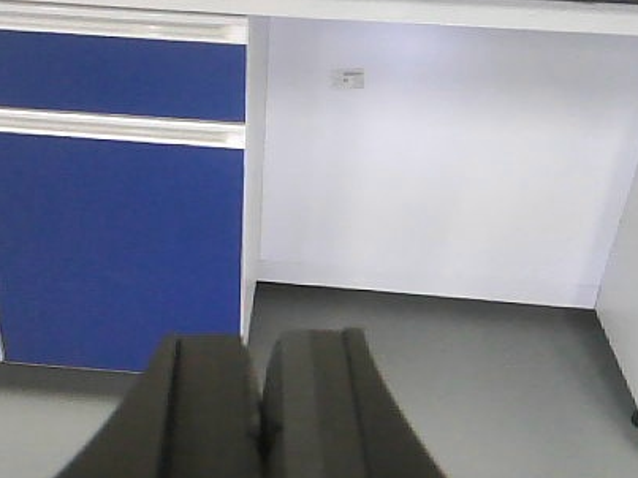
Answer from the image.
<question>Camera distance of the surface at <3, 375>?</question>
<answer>The camera is 1311 mm from the surface at <3, 375>.</answer>
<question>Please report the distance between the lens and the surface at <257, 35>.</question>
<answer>The depth is 1043 mm.</answer>
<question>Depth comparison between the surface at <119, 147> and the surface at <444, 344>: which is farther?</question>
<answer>The surface at <444, 344> is further.</answer>
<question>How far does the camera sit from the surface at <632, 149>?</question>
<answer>1372 mm from the camera.</answer>
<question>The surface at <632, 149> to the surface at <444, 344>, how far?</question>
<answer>Close to 461 mm.</answer>
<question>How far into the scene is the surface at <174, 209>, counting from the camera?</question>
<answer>1089 mm from the camera.</answer>
